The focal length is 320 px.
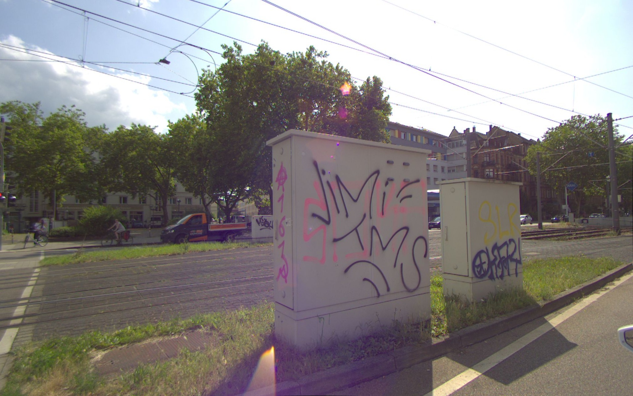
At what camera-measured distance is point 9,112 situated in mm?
45677

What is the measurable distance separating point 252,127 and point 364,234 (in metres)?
31.1

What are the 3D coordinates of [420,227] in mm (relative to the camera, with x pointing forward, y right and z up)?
(4177, 1308, -333)

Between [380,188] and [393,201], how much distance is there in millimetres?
260

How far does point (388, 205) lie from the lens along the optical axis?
386 centimetres

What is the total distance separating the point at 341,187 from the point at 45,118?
57.1 metres

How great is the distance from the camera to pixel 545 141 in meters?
67.4

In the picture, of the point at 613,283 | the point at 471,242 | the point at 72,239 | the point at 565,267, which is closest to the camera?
the point at 471,242

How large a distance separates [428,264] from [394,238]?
17.5 feet

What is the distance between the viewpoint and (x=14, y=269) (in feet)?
30.0

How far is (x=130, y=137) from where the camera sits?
49.9 metres

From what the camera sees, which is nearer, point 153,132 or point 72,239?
point 72,239

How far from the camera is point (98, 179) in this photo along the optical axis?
181 feet

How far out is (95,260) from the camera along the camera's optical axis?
10.5 meters

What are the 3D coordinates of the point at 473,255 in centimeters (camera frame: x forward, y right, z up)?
(482, 229, -79)

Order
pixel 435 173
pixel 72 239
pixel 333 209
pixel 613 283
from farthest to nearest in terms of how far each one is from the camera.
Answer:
pixel 435 173 > pixel 72 239 > pixel 613 283 > pixel 333 209

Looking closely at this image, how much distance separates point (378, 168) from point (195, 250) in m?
10.7

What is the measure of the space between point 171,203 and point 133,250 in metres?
71.2

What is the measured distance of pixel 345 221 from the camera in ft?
11.5

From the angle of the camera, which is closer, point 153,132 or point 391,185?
point 391,185

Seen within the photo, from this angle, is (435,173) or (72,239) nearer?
(72,239)

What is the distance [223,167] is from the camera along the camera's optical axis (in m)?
32.9

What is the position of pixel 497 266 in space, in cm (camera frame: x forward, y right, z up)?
(518, 284, -102)
